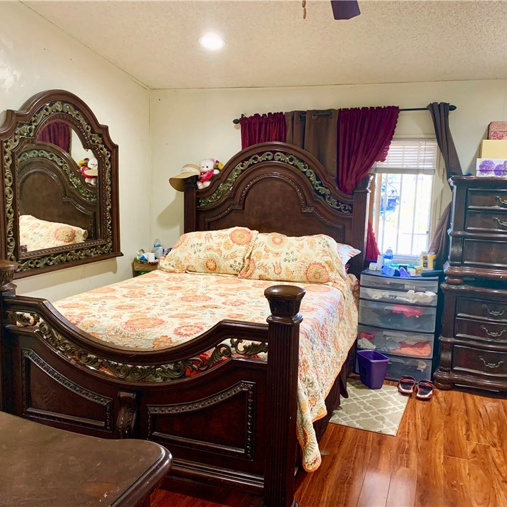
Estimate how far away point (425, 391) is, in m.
3.611
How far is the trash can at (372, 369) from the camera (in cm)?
371.9
